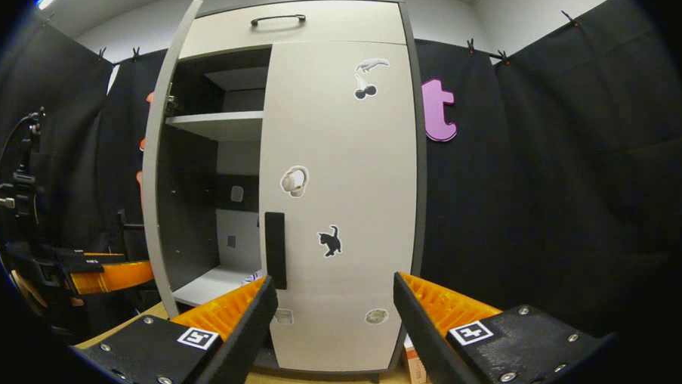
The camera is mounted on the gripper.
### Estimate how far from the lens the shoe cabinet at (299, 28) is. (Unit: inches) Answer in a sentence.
The shoe cabinet at (299, 28) is at a depth of 13.7 inches.

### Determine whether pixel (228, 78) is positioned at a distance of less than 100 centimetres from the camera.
Yes

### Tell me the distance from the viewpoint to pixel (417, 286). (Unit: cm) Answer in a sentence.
From where the picture was taken, pixel (417, 286) is about 12.8 centimetres away.

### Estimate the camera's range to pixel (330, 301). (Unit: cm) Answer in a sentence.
Measured from the camera, pixel (330, 301) is 37.7 centimetres away.

